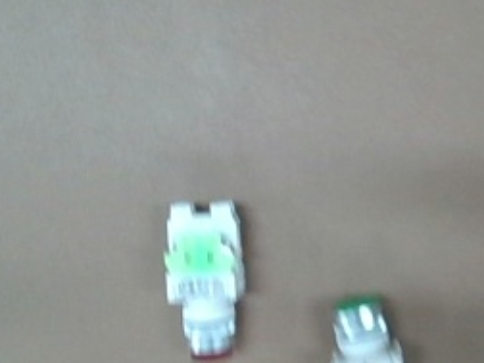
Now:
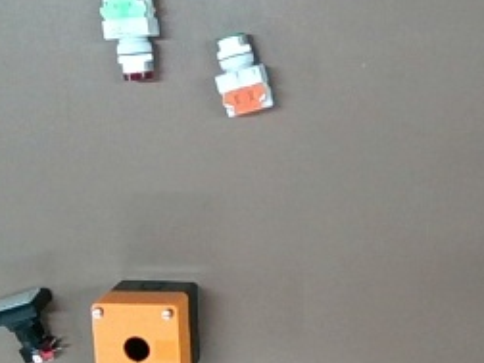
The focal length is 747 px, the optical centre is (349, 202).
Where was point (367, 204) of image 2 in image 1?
out of view
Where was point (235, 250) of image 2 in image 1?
out of view
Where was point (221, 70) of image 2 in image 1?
[335, 343]
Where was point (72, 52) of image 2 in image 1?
[113, 304]
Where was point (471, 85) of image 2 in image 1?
out of view
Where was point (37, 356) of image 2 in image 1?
out of view
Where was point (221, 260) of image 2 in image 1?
out of view
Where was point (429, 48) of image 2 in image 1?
out of view
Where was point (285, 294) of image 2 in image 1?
out of view
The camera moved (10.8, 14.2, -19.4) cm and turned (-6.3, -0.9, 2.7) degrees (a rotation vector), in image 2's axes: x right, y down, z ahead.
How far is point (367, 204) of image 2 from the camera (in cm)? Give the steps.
Match in image 1: out of view, so can't triangulate
Depth ≈ 63.4 cm
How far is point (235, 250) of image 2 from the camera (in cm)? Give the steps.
Match in image 1: out of view, so can't triangulate
Depth ≈ 64.9 cm
